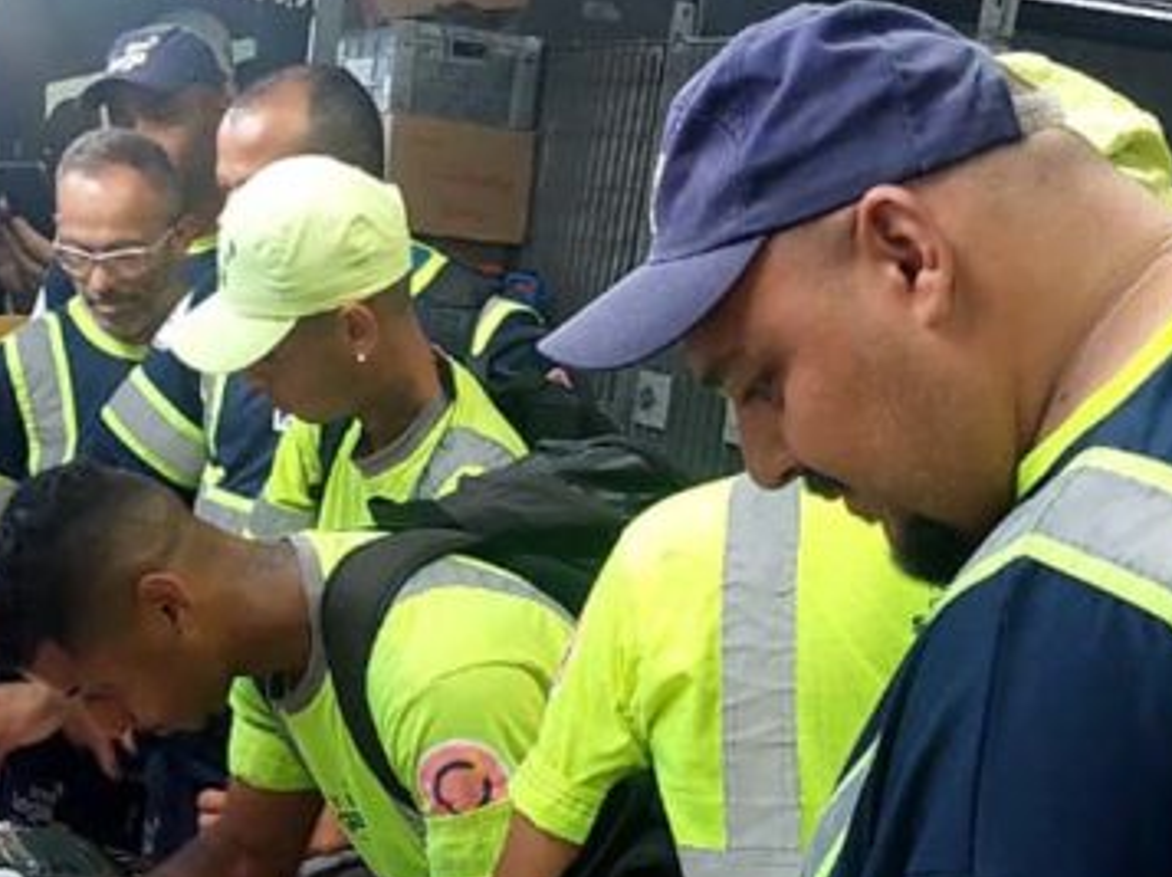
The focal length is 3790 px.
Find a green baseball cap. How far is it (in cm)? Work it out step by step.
Pixel: (290, 257)
Edge pixels: (175, 356), (385, 182)
Size in the image = √((385 - 175)² + (356 - 182)²) = 273 px
Actual size ≈ 23.2 cm
Depth = focal length · actual size / size in the image = 3790 · 23.2 / 273 = 322.1 cm
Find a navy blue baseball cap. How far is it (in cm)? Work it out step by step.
Pixel: (789, 156)
Edge pixels: (543, 346), (950, 31)
Size in the image = √((950 - 543)² + (346 - 31)²) = 515 px
Actual size ≈ 24.1 cm
Depth = focal length · actual size / size in the image = 3790 · 24.1 / 515 = 177.4 cm
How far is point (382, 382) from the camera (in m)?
3.341
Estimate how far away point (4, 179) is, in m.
4.301
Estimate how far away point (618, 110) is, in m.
4.674
